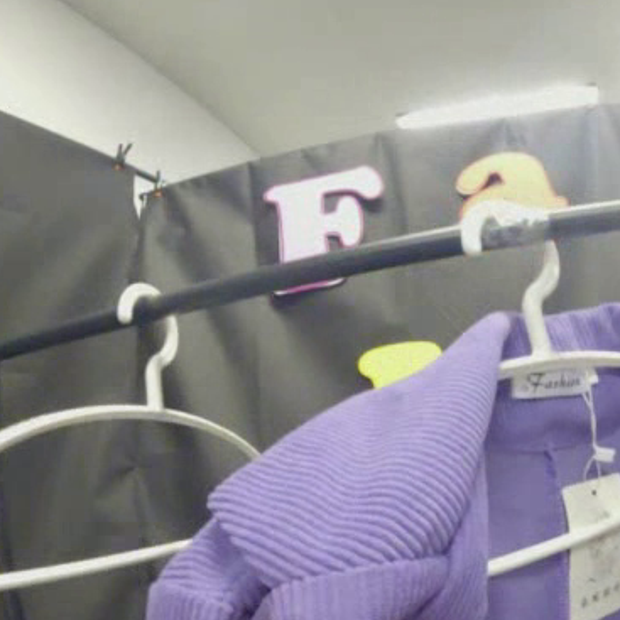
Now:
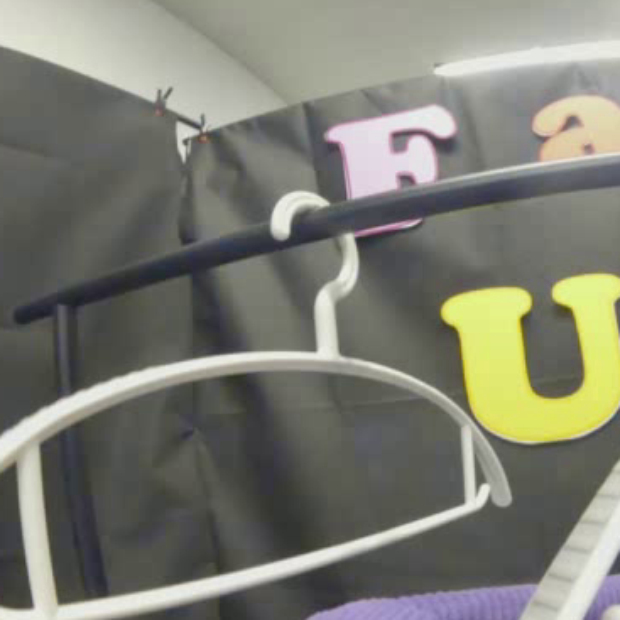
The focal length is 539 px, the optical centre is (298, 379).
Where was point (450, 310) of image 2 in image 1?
[366, 362]
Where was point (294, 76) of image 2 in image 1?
[262, 128]
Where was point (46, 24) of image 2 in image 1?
[22, 75]
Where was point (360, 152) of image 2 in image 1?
[294, 212]
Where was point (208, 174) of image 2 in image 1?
[158, 230]
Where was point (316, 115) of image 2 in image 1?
[259, 175]
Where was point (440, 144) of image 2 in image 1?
[367, 204]
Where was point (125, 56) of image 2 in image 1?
[95, 108]
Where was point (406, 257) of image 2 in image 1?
[328, 312]
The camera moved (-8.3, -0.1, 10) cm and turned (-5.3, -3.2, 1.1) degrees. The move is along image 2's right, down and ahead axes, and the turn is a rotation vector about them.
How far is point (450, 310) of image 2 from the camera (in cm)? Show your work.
Match in image 1: (366, 362)
Lens distortion: too large to triangulate
Estimated depth ≈ 93.1 cm
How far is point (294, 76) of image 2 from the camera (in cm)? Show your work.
Match in image 1: (262, 128)
Lens distortion: too large to triangulate
Estimated depth ≈ 259.6 cm
